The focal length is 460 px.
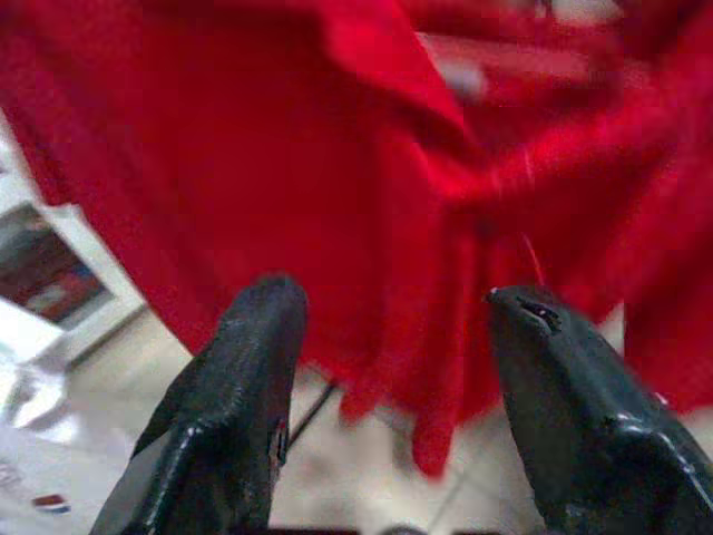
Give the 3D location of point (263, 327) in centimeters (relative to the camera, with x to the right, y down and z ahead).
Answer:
(-1.6, 0.9, 7.3)

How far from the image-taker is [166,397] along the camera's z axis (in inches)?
2.55

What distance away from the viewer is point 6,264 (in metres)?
0.849

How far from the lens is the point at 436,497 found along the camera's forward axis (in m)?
0.746

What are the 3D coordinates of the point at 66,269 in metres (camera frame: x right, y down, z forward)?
(-0.598, -0.002, 0.914)

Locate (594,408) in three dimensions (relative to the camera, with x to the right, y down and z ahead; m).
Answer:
(0.032, 0.019, 0.061)

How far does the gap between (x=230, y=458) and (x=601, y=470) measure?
4.9 cm

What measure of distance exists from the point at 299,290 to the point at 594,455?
0.060 metres

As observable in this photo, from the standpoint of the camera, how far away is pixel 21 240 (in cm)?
84.3

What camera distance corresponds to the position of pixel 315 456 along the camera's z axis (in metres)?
0.804

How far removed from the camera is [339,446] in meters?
0.809

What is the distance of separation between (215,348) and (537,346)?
51 mm

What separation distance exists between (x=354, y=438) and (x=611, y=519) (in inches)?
31.64

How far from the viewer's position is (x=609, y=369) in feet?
0.207

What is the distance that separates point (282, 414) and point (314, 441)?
2.615 feet

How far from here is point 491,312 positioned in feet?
0.342

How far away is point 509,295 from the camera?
0.091 m
